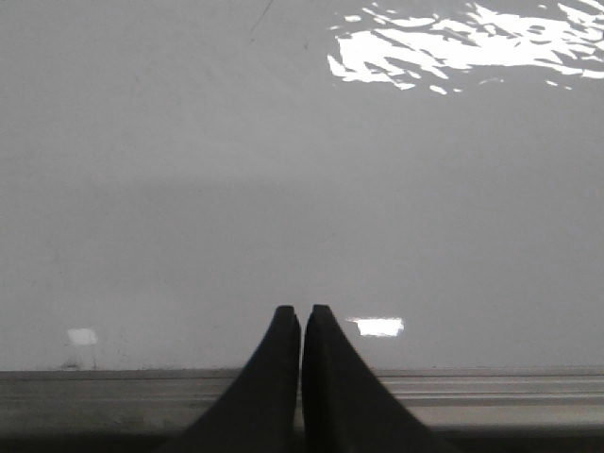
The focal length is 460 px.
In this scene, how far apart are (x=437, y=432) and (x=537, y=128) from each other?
4.85 inches

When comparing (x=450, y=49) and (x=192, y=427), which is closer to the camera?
(x=192, y=427)

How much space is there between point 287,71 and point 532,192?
0.360 feet

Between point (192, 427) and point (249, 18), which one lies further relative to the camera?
point (249, 18)

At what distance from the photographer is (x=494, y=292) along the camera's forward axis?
6.80 inches

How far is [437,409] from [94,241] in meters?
0.14

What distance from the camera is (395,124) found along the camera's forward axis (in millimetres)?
190

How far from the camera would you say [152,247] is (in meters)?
0.18

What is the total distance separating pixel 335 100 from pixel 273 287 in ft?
0.26

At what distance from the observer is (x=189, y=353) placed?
0.537 ft

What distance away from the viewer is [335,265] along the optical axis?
177mm

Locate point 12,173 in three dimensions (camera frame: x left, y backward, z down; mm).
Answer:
(115, -187, -14)

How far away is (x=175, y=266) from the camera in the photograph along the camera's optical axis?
17.8cm

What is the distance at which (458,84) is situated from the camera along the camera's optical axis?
19.3 centimetres

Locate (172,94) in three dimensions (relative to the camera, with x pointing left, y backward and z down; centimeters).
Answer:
(5.4, -19.3, -4.7)

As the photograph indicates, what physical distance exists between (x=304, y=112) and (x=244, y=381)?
13.2cm

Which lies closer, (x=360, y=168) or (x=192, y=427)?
(x=192, y=427)

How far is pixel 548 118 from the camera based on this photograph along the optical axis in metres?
0.19

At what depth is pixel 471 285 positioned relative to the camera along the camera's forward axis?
0.17m

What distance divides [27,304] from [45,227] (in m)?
0.03

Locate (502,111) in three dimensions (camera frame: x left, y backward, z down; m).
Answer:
(-0.081, -0.191, -0.039)
